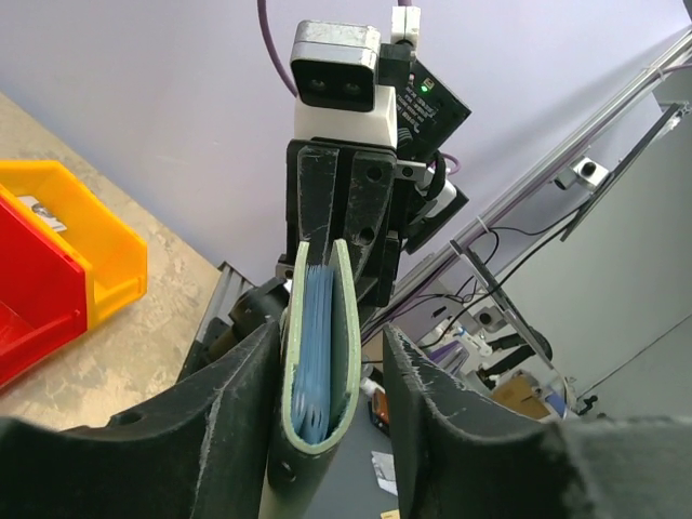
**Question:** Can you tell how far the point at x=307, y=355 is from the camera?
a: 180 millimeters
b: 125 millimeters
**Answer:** b

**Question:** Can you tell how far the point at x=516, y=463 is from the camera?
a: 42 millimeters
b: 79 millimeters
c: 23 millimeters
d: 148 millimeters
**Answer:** a

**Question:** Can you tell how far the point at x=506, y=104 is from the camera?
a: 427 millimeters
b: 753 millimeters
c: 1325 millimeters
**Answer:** b

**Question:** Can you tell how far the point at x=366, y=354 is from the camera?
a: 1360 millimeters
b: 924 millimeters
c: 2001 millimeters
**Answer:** b

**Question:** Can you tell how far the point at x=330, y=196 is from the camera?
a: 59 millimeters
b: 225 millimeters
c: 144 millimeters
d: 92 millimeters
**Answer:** b

